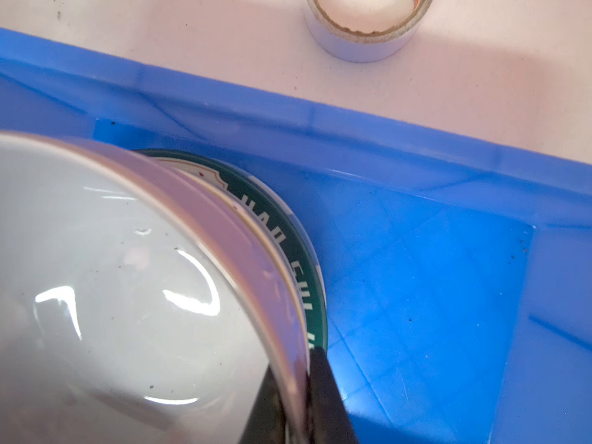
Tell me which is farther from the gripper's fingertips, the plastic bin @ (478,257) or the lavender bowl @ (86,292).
The plastic bin.
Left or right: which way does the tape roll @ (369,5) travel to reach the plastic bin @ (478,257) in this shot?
Right.
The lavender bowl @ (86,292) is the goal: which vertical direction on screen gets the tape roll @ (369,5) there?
Down.
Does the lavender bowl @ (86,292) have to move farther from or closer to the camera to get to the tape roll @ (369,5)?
Farther.
